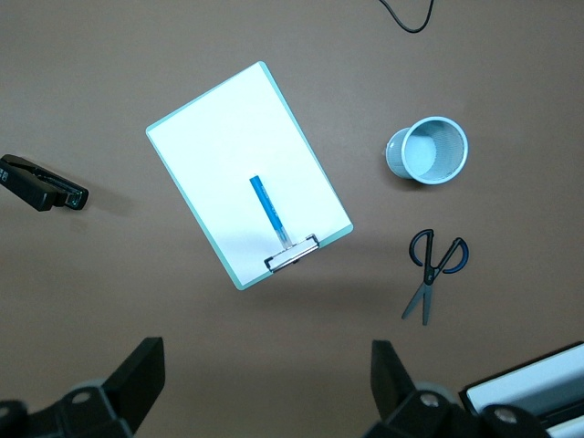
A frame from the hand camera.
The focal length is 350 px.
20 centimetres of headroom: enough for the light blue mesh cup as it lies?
yep
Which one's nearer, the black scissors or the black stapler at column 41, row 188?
the black stapler
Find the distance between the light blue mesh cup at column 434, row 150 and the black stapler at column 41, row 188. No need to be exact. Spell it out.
fifty-nine centimetres
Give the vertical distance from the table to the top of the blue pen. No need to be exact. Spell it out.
two centimetres
